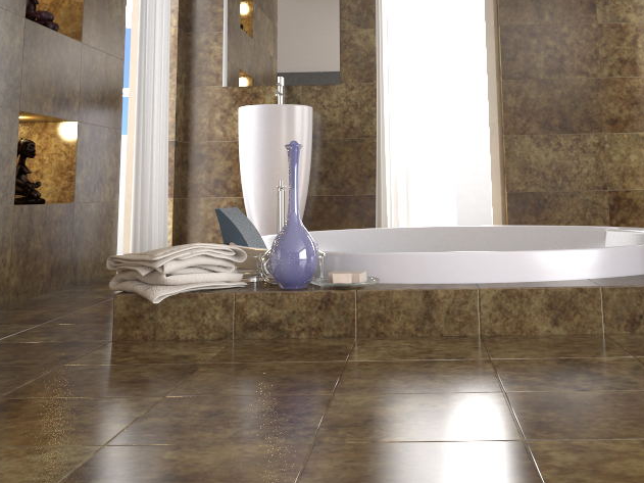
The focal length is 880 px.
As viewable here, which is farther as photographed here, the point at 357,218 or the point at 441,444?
the point at 357,218

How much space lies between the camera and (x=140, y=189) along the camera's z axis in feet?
15.6

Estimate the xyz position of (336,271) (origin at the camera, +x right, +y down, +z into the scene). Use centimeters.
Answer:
(4, 8, 264)

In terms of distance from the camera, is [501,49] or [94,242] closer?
[94,242]

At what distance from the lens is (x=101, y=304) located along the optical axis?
342 centimetres

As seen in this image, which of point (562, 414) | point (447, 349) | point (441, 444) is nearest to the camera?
point (441, 444)

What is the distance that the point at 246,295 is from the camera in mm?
2547

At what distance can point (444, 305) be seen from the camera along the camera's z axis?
2492 mm

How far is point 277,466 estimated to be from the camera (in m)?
1.41

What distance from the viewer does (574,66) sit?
5509mm

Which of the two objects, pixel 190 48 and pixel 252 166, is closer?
pixel 252 166

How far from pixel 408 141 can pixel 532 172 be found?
2.65 ft

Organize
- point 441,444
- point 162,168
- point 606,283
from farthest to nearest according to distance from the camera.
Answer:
point 162,168 > point 606,283 > point 441,444

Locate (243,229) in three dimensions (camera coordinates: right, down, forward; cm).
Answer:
(-30, -5, 354)

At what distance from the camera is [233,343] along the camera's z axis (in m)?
2.49

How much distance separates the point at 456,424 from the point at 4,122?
7.69 ft

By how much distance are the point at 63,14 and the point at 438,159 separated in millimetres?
2541

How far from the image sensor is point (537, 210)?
220 inches

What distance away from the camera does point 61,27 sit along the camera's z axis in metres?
4.01

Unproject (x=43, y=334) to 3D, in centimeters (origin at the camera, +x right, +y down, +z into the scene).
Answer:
(-80, 25, 275)

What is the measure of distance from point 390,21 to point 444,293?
11.3 feet

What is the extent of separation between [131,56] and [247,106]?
2.82ft

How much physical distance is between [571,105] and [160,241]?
264 centimetres
